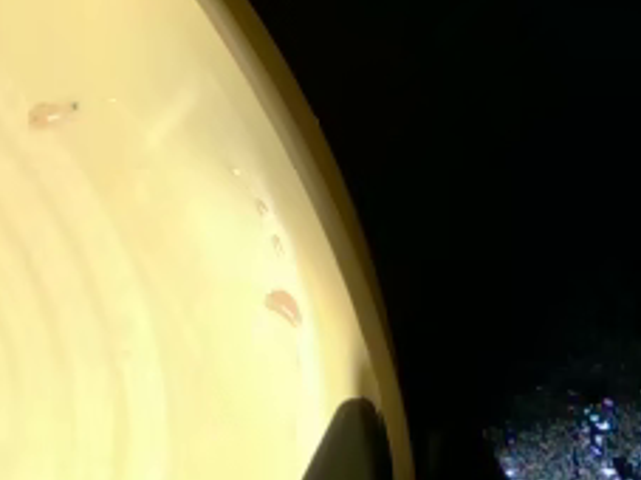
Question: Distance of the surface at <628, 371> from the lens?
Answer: Roughly 3.6 inches.

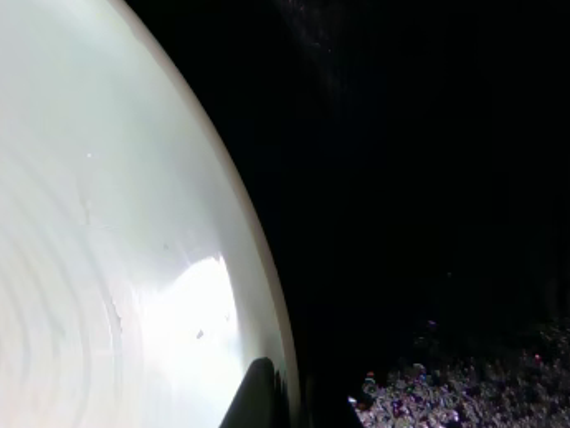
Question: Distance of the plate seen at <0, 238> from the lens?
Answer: Roughly 4.0 inches.

